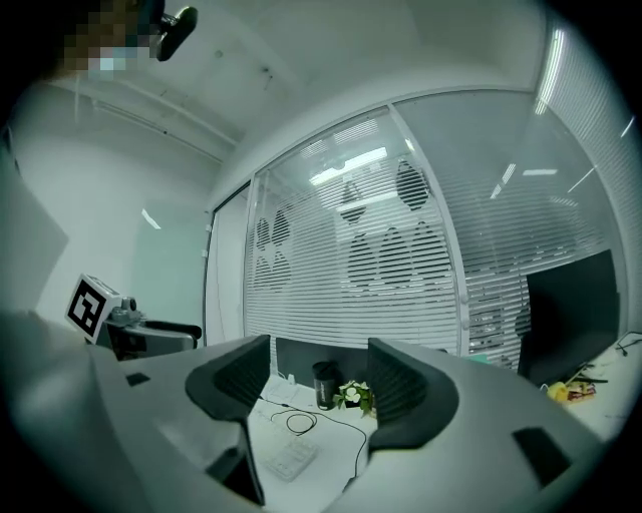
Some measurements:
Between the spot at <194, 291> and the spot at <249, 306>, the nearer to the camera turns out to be the spot at <249, 306>.
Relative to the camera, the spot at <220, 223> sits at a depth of 1.78m.
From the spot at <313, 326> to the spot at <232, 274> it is 1.77m.
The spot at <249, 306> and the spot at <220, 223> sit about 1.41m from each other.
